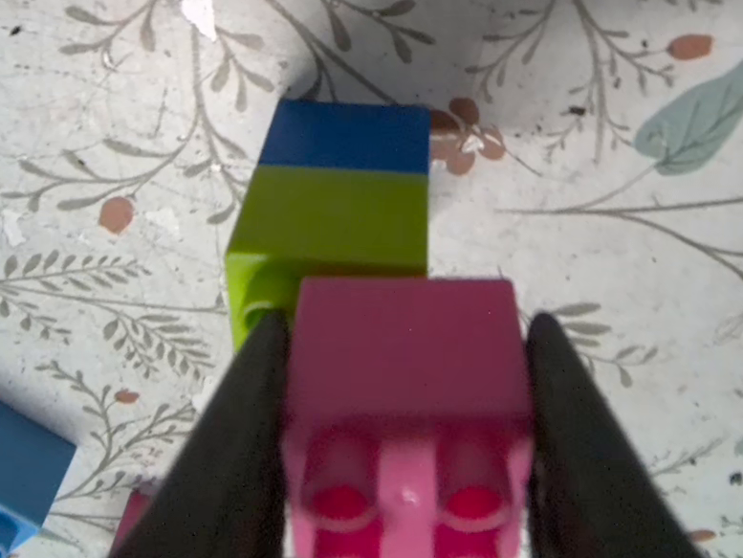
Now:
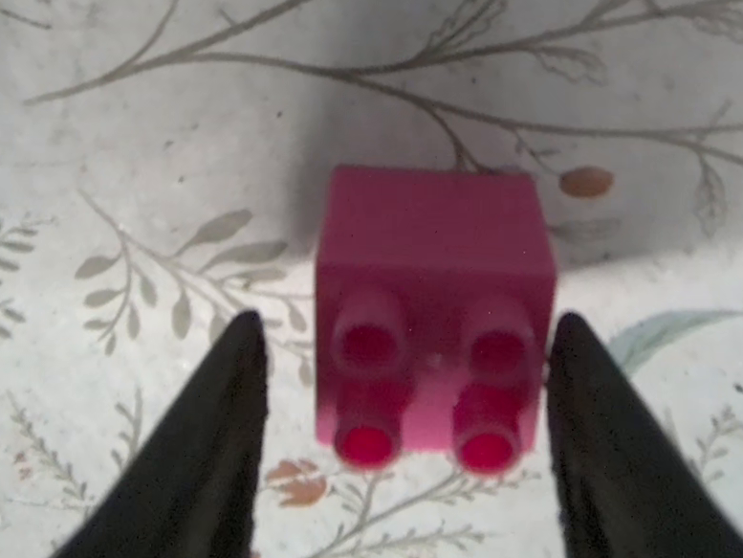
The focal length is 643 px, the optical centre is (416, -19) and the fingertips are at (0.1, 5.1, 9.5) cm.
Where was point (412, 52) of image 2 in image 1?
out of view
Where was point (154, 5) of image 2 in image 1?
[615, 182]
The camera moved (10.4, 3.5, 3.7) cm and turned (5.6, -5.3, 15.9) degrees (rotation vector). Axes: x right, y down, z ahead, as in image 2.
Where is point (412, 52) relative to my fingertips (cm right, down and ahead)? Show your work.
Match in image 1: out of view, so can't triangulate
Depth by eye ≈ 9.5 cm
Right of the camera = (x − centre x) × depth / focal length = (412 − 416) × 9.5 / 643 = -0.1 cm
Down from the camera = (y − centre y) × depth / focal length = (52 − (-19)) × 9.5 / 643 = 1.0 cm
Offset = (right, down, depth) − fingertips = (-0.1, 1.0, 9.5) − (0.1, 5.1, 9.5) = (-0.2, -4.1, 0.0) cm
Between the fingers? no
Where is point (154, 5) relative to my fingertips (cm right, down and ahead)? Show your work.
Match in image 1: (615, 182)
Lens distortion: small
With the camera's turn undone = (615, 182) rotated by (-5.6, 5.3, -15.9) degrees = (750, 186)
Parallax in x = 750 − 154 = 596 px
Pixels from centre = 750 − 416 = 334 px
Depth = (focal length × move right − pixels from centre × move ahead) / parallax = (643 × 10.4 − 334 × 3.7) / 596 = (6687.2 − 1235.8) / 596 = 5451.4 / 596 = 9.1 cm
Right of the camera = (x − centre x) × depth / focal length = (154 − 416) × 9.1 / 643 = -3.7 cm
Down from the camera = (y − centre y) × depth / focal length = (5 − (-19)) × 9.1 / 643 = 0.3 cm
Offset = (right, down, depth) − fingertips = (-3.7, 0.3, 9.1) − (0.1, 5.1, 9.5) = (-3.8, -4.8, -0.4) cm
Between the fingers? no
